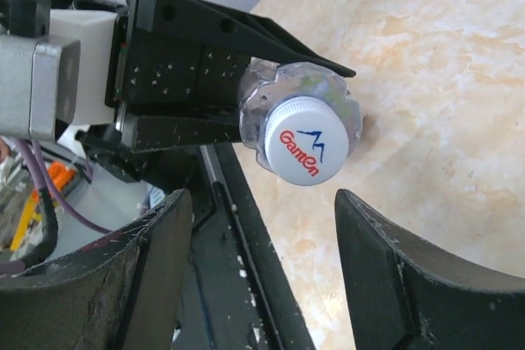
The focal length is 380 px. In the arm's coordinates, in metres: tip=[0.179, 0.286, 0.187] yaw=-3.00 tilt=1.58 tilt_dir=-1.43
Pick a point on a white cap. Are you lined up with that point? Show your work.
White cap: at (303, 142)
Spot straight below the gripper: (429, 306)
Gap right in the image ≈ 0.025 m, ignoring height (the point only appears left of the landing spot because of the viewpoint)
Gap up in the image ≈ 0.008 m
Image right, in the arm's axes = (cos(yaw), sin(yaw)) = (cos(-3.00), sin(-3.00)) = (-0.990, -0.141)
Image up, in the arm's axes = (-sin(yaw), cos(yaw)) = (0.141, -0.990)
Move = gap right · image right + gap up · image up = 0.025 · (-0.990, -0.141) + 0.008 · (0.141, -0.990) = (-0.024, -0.011) m
New position = tip + move = (0.179, 0.286) + (-0.024, -0.011) = (0.155, 0.275) m
Distance to move = √((-0.024)² + (-0.011)²) = 0.026 m
Lined up (within 0.02 m)? 0.026 ≥ 0.02, so no
